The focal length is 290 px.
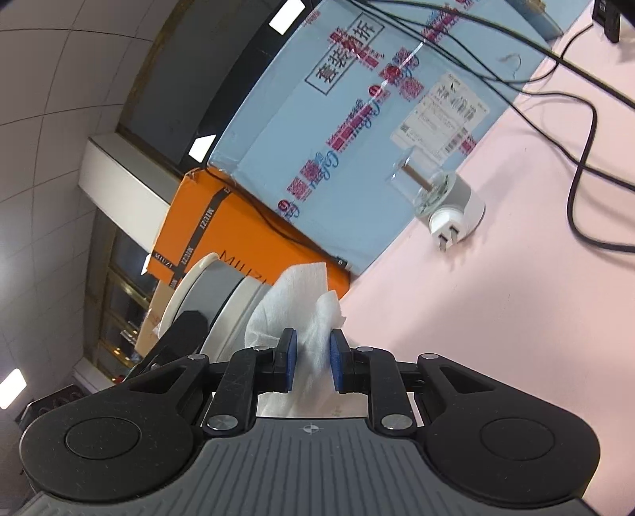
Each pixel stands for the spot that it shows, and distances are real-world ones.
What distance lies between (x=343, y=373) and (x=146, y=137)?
321.2cm

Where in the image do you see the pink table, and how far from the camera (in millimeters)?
[495, 310], 155 millimeters

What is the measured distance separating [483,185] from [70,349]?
17.852ft

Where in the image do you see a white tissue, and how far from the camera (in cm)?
(301,313), 13.2 cm

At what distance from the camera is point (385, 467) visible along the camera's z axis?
0.043 meters

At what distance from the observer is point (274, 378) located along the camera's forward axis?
90 mm

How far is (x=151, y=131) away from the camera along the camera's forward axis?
2557mm

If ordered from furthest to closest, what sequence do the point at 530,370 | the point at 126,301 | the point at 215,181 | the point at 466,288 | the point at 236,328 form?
the point at 126,301
the point at 215,181
the point at 466,288
the point at 236,328
the point at 530,370

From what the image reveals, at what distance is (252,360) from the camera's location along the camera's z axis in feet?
0.286

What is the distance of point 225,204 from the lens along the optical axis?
0.410 m

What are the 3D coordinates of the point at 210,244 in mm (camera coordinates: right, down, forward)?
(-153, -33, 445)

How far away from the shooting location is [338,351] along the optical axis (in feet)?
0.341

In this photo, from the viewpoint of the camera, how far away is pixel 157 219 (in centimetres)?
206.5

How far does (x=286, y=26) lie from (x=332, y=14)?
3.676 metres

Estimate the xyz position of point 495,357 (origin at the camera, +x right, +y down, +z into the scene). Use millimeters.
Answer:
(102, 50, 133)

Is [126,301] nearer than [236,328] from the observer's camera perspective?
No

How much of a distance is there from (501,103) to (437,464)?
0.433 meters

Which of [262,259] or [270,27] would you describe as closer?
[262,259]

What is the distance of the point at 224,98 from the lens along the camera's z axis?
314.9 cm
